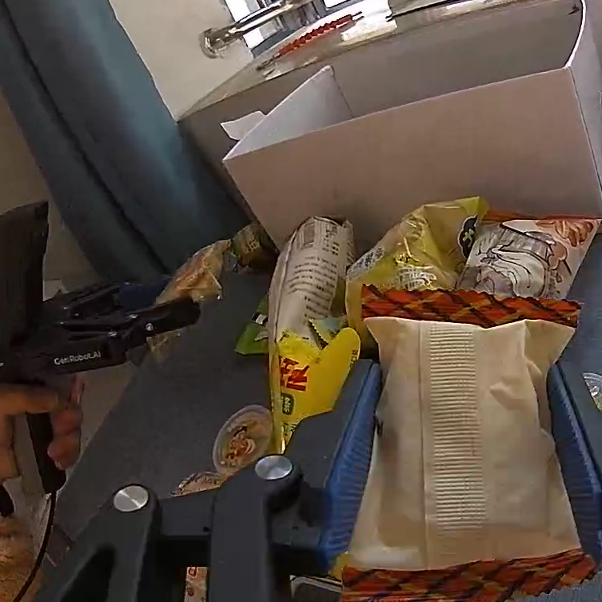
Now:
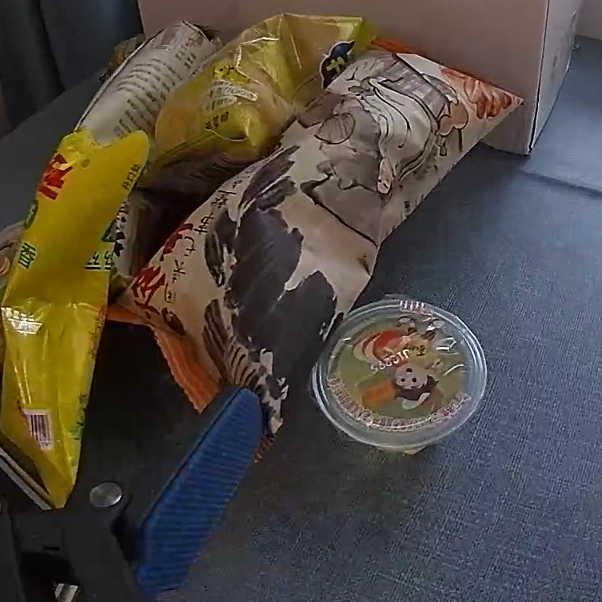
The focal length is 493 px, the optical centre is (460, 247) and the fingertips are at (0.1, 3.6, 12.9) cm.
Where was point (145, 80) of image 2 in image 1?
[310, 277]
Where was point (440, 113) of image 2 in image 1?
[546, 255]
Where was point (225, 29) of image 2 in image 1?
[346, 213]
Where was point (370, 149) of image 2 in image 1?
[509, 294]
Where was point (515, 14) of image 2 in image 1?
[565, 145]
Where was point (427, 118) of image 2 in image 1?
[539, 262]
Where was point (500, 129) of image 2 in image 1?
[590, 244]
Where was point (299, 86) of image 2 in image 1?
[447, 256]
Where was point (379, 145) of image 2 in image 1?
[513, 290]
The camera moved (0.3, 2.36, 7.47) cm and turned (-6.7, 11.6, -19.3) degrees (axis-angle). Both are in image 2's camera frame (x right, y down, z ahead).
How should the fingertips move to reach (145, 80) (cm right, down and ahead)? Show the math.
In image 1: (310, 277)
Lens distortion: too large to triangulate
Depth ≈ 18.4 cm
Right of the camera ≈ -14.5 cm
Down from the camera ≈ -7.7 cm
Offset = (right, down, depth) − fingertips = (-14.5, -7.7, 18.4) − (0.1, 3.6, 12.9) = (-14.6, -11.3, 5.5) cm
Between the fingers? no
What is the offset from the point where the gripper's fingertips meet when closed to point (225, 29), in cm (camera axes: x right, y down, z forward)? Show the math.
In image 1: (346, 213)
Lens distortion: too large to triangulate
Depth ≈ 25.8 cm
Right of the camera ≈ -14.5 cm
Down from the camera ≈ -13.4 cm
Offset = (right, down, depth) − fingertips = (-14.5, -13.4, 25.8) − (0.1, 3.6, 12.9) = (-14.6, -17.0, 12.9) cm
Between the fingers? no
